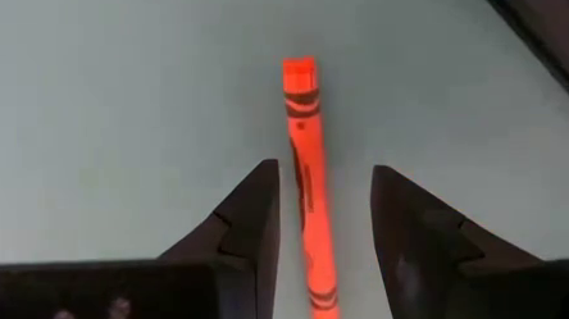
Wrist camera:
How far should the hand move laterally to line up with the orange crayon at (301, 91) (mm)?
7 mm left to line up with the orange crayon at (301, 91).
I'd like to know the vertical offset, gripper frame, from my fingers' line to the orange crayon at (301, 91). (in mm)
23 mm up in the wrist view.
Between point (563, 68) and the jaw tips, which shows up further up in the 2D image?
Point (563, 68) is further up in the 2D image.
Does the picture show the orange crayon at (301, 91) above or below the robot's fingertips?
The orange crayon at (301, 91) appears above the robot's fingertips in the picture.
